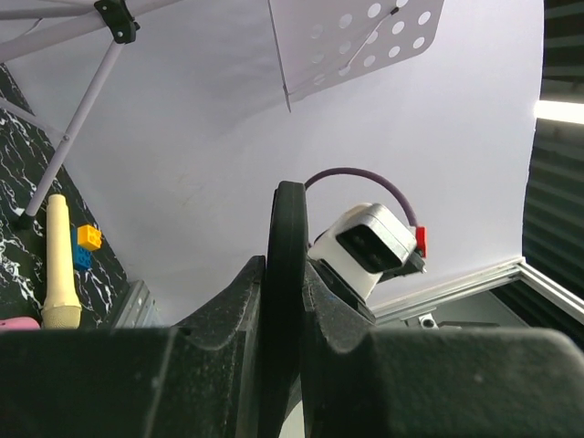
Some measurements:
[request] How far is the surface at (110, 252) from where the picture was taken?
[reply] 29.7 in
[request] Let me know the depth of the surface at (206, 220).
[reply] 30.9 in
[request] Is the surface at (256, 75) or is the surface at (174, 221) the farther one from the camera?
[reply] the surface at (174, 221)
